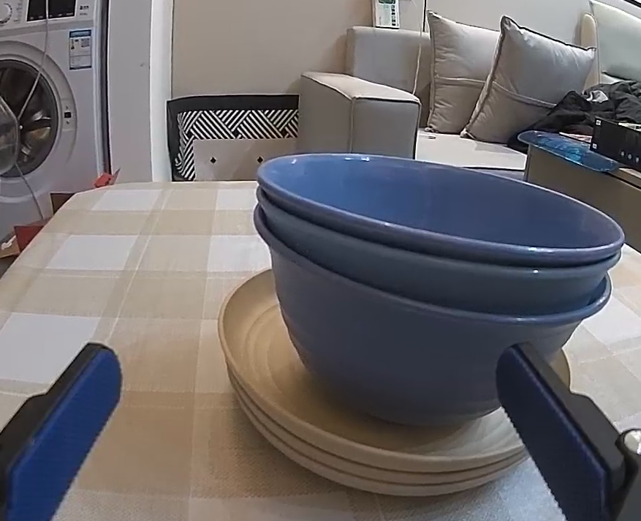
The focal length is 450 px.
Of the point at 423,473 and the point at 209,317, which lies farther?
the point at 209,317

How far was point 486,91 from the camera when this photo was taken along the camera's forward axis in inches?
56.55

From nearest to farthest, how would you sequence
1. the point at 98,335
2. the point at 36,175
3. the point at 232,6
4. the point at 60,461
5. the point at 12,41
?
the point at 60,461, the point at 98,335, the point at 12,41, the point at 36,175, the point at 232,6

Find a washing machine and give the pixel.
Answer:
(21,110)

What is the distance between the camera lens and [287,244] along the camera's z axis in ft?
0.515

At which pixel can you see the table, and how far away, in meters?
(138, 301), 0.327 meters

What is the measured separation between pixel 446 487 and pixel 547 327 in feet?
0.285

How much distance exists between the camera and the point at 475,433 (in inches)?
8.34

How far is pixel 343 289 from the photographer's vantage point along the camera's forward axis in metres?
0.143

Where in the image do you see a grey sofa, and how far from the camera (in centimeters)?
(471, 151), 134.0 centimeters

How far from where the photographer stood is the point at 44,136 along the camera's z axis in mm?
1084

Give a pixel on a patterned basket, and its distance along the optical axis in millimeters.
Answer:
[233,132], 1735 millimeters

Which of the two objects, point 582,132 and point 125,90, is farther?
point 582,132

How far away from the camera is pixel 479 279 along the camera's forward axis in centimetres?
12.6

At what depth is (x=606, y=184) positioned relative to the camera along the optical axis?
2.440 ft

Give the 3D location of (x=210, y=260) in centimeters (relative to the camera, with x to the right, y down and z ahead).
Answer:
(-9.9, 0.1, 39.6)

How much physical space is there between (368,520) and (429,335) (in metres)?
0.103

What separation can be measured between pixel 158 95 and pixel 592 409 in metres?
1.455

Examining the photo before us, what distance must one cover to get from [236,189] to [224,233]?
143 millimetres

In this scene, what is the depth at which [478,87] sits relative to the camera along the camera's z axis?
4.915 feet

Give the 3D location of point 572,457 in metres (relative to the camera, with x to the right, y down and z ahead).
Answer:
(0.050, 0.041, 0.073)
